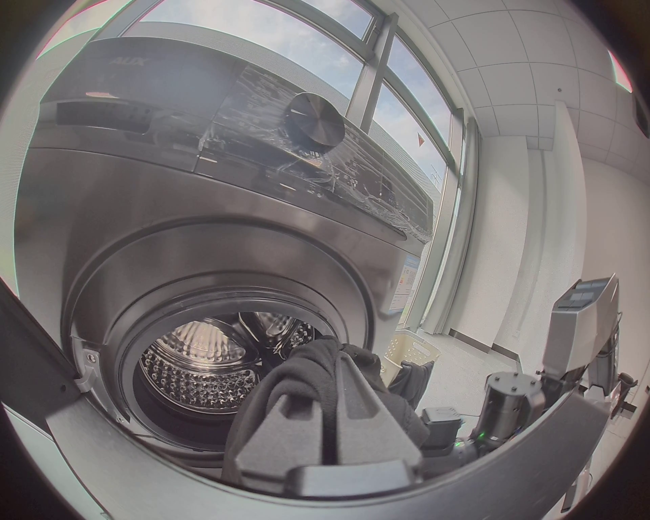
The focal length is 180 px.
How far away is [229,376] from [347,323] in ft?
1.445

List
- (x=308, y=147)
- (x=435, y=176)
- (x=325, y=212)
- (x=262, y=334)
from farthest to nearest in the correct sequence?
(x=435, y=176)
(x=262, y=334)
(x=325, y=212)
(x=308, y=147)

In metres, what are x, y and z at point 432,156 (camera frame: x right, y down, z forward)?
(1.080, -1.037, 1.443)

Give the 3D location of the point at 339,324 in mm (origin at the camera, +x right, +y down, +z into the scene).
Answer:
(20, 95, 246)

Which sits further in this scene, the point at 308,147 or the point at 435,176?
the point at 435,176

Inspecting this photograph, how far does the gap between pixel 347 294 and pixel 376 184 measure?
0.484ft

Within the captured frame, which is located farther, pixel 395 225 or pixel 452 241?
pixel 452 241

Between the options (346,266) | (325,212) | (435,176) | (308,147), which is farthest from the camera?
(435,176)

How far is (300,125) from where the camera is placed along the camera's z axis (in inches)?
4.81

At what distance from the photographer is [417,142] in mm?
1262

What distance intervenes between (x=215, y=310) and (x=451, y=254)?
7.341 feet

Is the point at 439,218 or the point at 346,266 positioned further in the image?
the point at 439,218

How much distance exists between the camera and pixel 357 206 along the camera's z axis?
0.639ft

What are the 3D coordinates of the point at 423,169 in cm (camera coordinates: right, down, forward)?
(91.0, -82.4, 138.1)

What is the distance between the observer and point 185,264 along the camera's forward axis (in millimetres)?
124

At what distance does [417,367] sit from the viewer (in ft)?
1.779

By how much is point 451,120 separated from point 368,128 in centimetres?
195.8

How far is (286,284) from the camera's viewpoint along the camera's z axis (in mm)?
184

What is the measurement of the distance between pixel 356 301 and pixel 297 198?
6.50 inches

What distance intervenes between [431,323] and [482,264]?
3.069 feet

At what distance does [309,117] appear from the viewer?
0.416ft

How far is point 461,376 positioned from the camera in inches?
39.78

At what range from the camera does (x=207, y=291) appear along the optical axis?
5.44 inches
